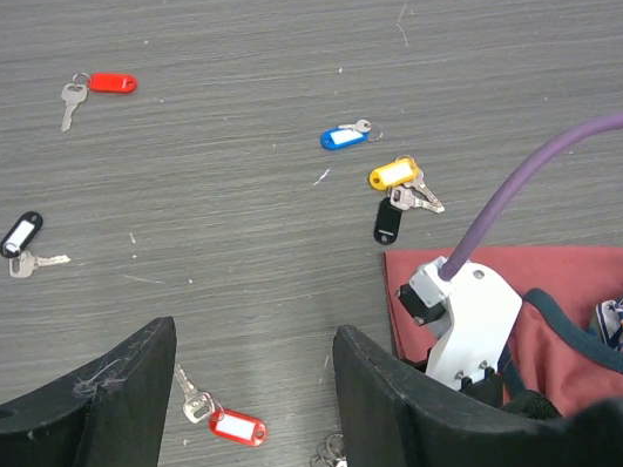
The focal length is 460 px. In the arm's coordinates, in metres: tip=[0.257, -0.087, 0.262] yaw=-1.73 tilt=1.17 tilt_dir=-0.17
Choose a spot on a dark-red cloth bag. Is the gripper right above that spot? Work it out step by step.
Dark-red cloth bag: pixel (583, 276)
Spot straight below the gripper: (246, 380)
Offset right in the image ~ 0.308 m
Offset up in the image ~ 0.095 m
Image right, in the arm's axes = (cos(yaw), sin(yaw)) = (cos(-1.73), sin(-1.73)) = (-0.159, -0.987)
Image up, in the arm's axes = (-sin(yaw), cos(yaw)) = (0.987, -0.159)
Move = offset right * image right + offset up * image up = 0.308 * (-0.159, -0.987) + 0.095 * (0.987, -0.159) = (0.045, -0.319) m
Goal = tip + move = (0.257, -0.087) + (0.045, -0.319) = (0.302, -0.406) m
Length of the move = sqrt(0.045**2 + (-0.319)**2) = 0.322 m
Lined up (within 0.02 m)? 0.322 >= 0.02, so no
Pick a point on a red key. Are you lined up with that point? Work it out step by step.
Red key: pixel (120, 82)
Spot straight below the gripper: (246, 380)
Offset right in the image ~ -0.130 m
Offset up in the image ~ 0.286 m
Image right, in the arm's axes = (cos(yaw), sin(yaw)) = (cos(-1.73), sin(-1.73)) = (-0.159, -0.987)
Image up, in the arm's axes = (-sin(yaw), cos(yaw)) = (0.987, -0.159)
Move = offset right * image right + offset up * image up = -0.130 * (-0.159, -0.987) + 0.286 * (0.987, -0.159) = (0.303, 0.083) m
Goal = tip + move = (0.257, -0.087) + (0.303, 0.083) = (0.560, -0.004) m
Length of the move = sqrt(0.303**2 + 0.083**2) = 0.314 m
Lined up (within 0.02 m)? 0.314 >= 0.02, so no
